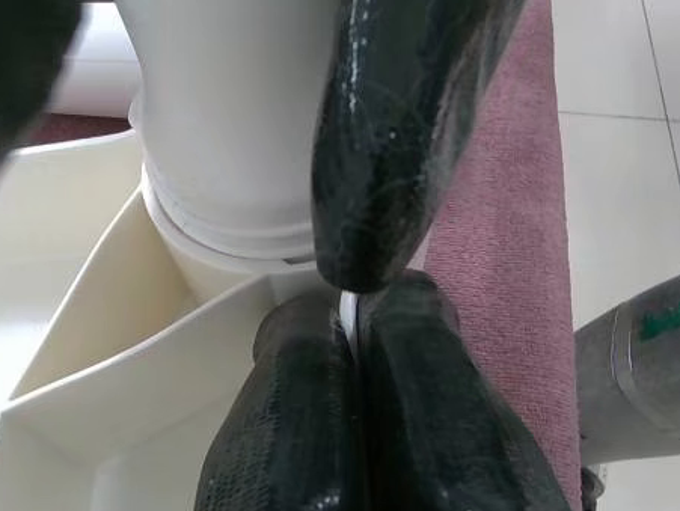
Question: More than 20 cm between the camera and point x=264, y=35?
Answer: No.

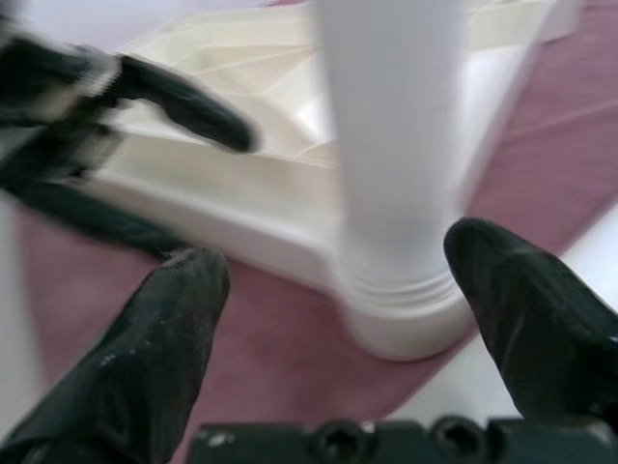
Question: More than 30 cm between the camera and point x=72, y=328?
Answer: No.

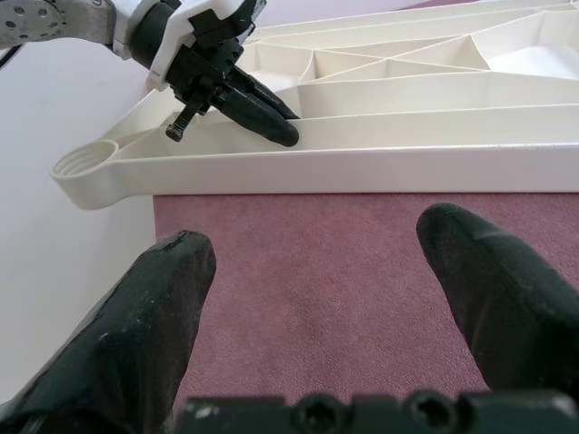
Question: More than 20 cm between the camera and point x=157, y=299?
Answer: No.

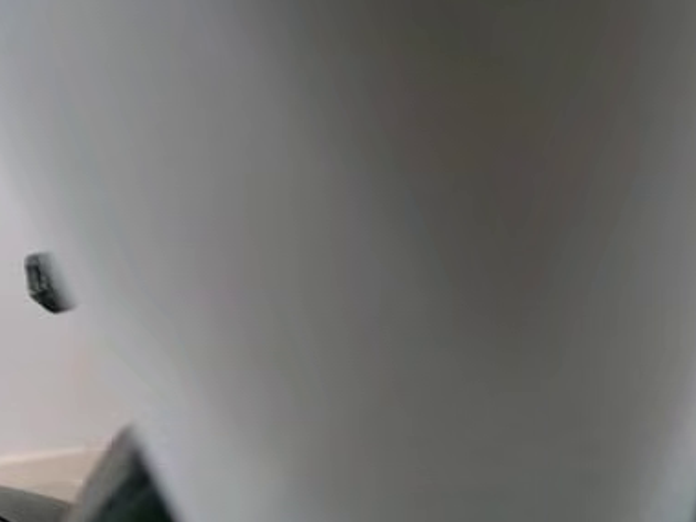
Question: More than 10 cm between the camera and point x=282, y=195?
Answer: No.

